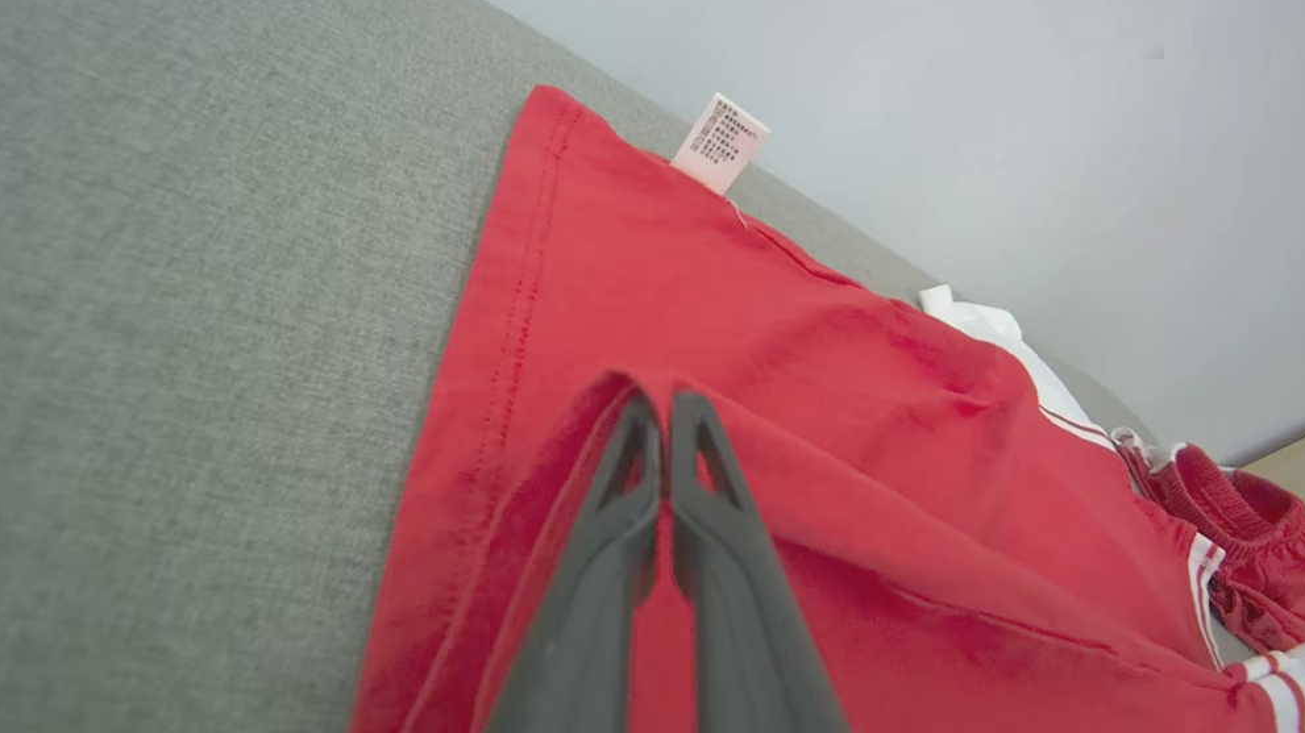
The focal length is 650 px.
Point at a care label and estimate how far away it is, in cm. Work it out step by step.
Pixel: (726, 138)
Opposite edges: (695, 180), (743, 112)
Size in the image = sqrt((743 - 695)^2 + (180 - 112)^2) = 83 px
Actual size: about 2.8 cm
Distance = focal length * actual size / size in the image = 650 * 2.8 / 83 = 21.9 cm
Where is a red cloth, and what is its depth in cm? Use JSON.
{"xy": [1106, 704], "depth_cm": 21.2}
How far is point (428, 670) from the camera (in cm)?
10.4
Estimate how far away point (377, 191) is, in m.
0.158
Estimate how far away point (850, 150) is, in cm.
48.7
